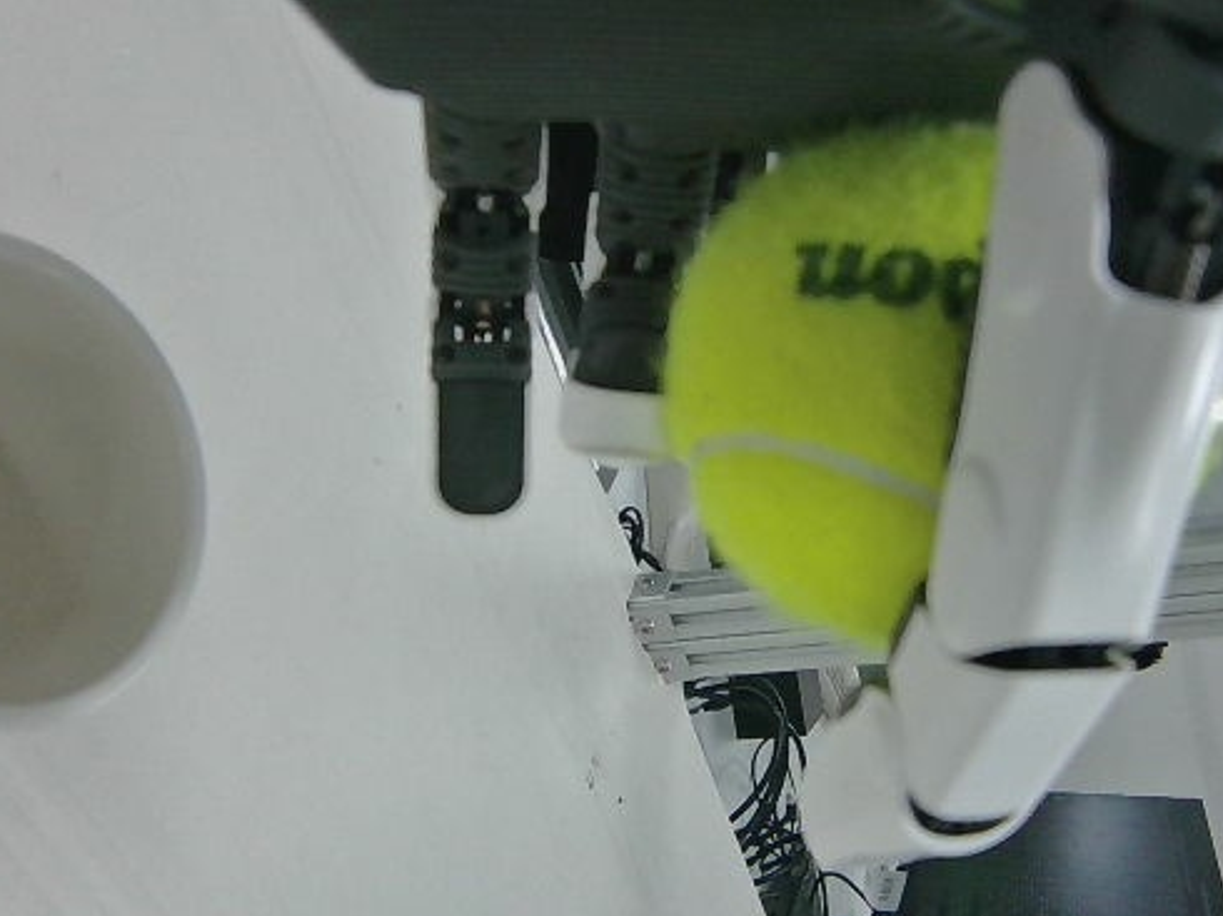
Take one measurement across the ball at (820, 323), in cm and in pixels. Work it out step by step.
Real size ≈ 4.5 cm
Edge pixels: (775, 604), (851, 134)
Size in pixels = √((851 − 775)² + (604 − 134)²) = 476 px
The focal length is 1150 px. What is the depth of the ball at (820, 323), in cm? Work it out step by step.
Distance from the camera = focal length × real size ÷ size in pixels = 1150 × 4.5 ÷ 476 = 10.9 cm
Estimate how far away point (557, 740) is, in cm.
58.7
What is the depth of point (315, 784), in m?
0.40
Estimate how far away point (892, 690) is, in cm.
10.8
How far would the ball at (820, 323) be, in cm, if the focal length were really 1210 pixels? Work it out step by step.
Distance from the camera = focal length × real size ÷ size in pixels = 1210 × 4.5 ÷ 476 = 11.4 cm
